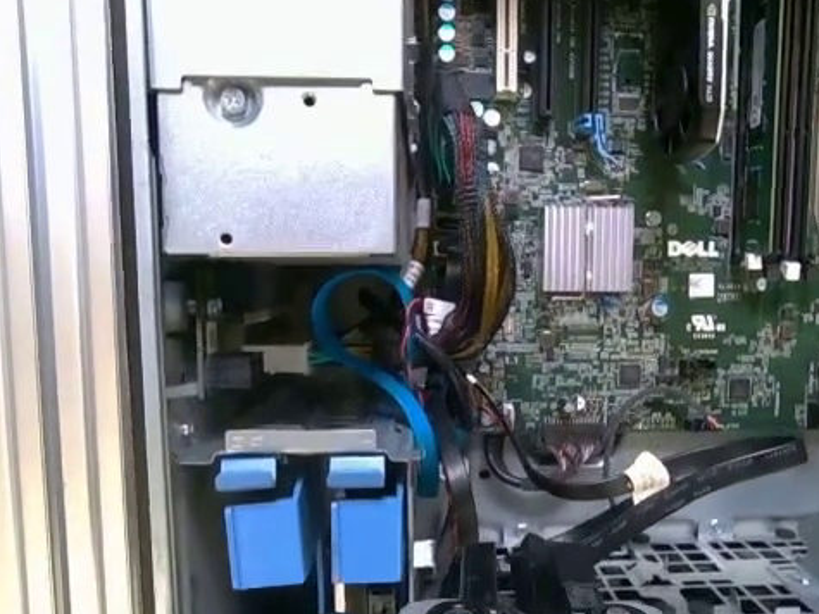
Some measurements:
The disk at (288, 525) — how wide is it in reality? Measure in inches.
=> roughly 0.9 inches
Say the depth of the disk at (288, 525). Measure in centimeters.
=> roughly 20.2 centimeters
